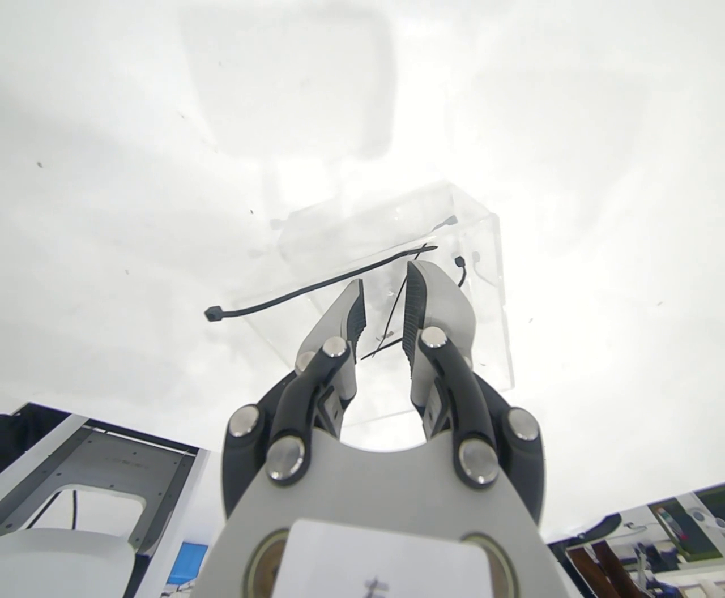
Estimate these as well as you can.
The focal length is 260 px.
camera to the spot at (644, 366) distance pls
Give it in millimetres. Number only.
187
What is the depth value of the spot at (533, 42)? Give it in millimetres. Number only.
86
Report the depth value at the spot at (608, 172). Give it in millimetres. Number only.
110
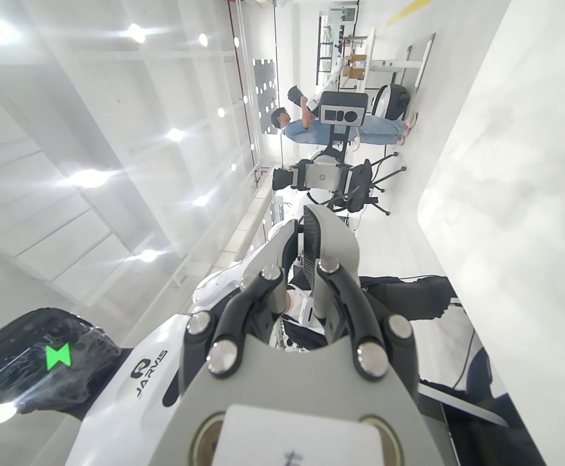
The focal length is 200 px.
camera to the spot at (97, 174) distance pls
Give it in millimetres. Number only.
3050
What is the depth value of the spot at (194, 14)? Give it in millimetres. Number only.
3971
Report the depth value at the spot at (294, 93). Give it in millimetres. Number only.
2705
